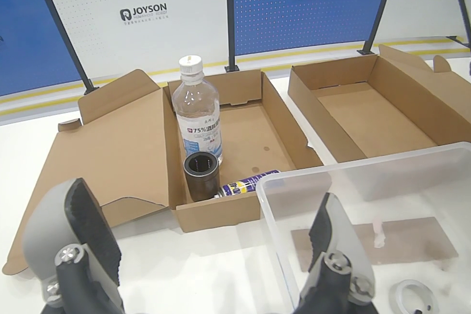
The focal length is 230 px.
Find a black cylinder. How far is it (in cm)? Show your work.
Position in the image: (200, 174)
Edge pixels: (185, 179), (219, 172)
Span in pixels = sqrt((219 - 185)**2 + (179 - 172)**2) = 35 px
Real span ~ 4.9 cm
Depth = focal length * real span / span in pixels = 230 * 4.9 / 35 = 32.2 cm
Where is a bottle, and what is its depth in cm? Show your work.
Position in the image: (196, 109)
Edge pixels: (190, 55), (201, 151)
Span in pixels = sqrt((201 - 190)**2 + (151 - 55)**2) = 97 px
Real span ~ 13.3 cm
Depth = focal length * real span / span in pixels = 230 * 13.3 / 97 = 31.5 cm
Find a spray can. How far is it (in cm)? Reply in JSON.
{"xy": [244, 184], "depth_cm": 33.2}
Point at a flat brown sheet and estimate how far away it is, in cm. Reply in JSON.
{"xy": [409, 238], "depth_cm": 30.3}
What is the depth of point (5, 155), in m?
0.50
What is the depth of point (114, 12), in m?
1.91
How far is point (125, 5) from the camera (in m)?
1.88
